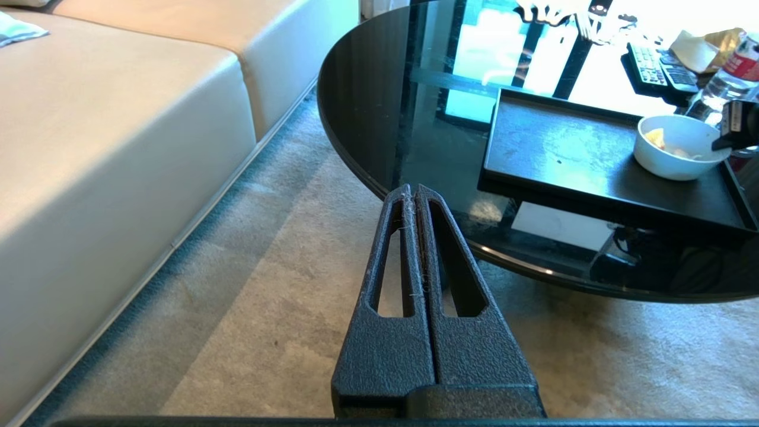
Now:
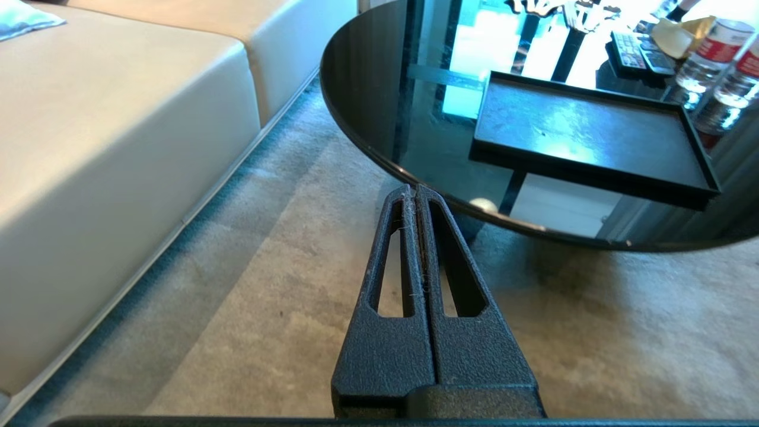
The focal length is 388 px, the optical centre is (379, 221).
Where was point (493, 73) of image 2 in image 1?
[503, 91]
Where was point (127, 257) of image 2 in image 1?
[109, 289]
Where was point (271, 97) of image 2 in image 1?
[268, 110]
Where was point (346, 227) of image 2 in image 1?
[346, 247]
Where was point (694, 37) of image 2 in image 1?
[719, 50]
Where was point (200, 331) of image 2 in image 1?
[190, 362]
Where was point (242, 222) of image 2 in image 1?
[236, 242]
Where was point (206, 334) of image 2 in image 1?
[196, 366]
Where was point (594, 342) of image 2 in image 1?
[608, 376]
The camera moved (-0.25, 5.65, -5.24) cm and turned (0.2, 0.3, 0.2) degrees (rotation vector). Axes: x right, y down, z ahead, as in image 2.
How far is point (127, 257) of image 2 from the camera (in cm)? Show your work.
Same point in image 1: (109, 289)
Lens distortion: small
Without the rotation = (109, 289) rotated by (-0.2, -0.3, -0.2) degrees = (106, 292)
Shift in y = 292 - 257 = 35 px
Pixels from centre = 292 - 221 = 71 px
Depth = (focal length * move down - pixels from centre * move ahead) / shift = (388 * 5.65 - 71 * (-5.24)) / 35 = (2192.2 - (-372.04)) / 35 = 2564.24 / 35 = 73.3 cm
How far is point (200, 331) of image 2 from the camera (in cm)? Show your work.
Same point in image 1: (190, 362)
Lens distortion: small
Without the rotation = (190, 362) rotated by (-0.2, -0.3, -0.2) degrees = (188, 365)
Shift in y = 365 - 331 = 34 px
Pixels from centre = 365 - 221 = 144 px
Depth = (focal length * move down - pixels from centre * move ahead) / shift = (388 * 5.65 - 144 * (-5.24)) / 34 = (2192.2 - (-754.56)) / 34 = 2946.76 / 34 = 86.7 cm
